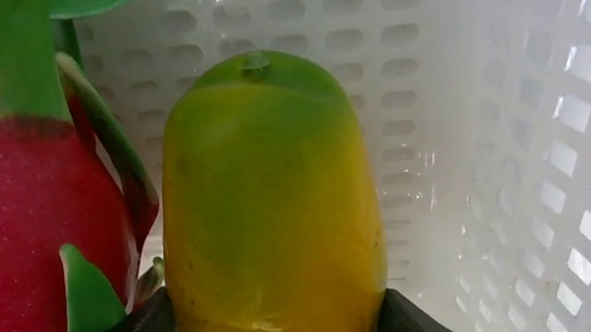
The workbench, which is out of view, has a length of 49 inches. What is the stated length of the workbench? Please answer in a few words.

49 inches

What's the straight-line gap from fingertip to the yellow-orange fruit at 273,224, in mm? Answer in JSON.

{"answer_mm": 46}

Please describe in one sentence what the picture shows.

The picture shows a smooth green and yellow fruit-like object beside a red object with green leaf-like parts, within a perforated basket, with dark gripper parts at the lower edge.

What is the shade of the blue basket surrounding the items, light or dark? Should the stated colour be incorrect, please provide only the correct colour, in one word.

White

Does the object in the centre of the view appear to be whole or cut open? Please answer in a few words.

Whole and uncut

